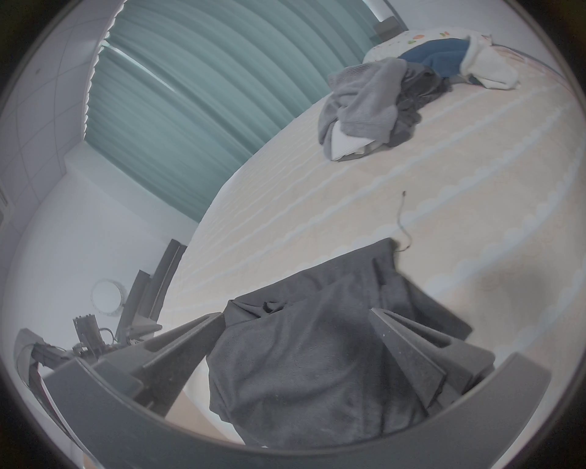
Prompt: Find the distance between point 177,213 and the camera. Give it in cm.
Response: 222.0 cm

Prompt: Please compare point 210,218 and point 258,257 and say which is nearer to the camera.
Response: Point 258,257

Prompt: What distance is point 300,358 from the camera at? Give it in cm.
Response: 12.5 cm

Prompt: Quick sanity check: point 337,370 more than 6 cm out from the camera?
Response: Yes

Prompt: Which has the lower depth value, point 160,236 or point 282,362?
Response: Point 282,362

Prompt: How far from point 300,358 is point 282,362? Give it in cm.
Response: 2.3 cm

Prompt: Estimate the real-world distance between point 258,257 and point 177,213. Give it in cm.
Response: 266.3 cm

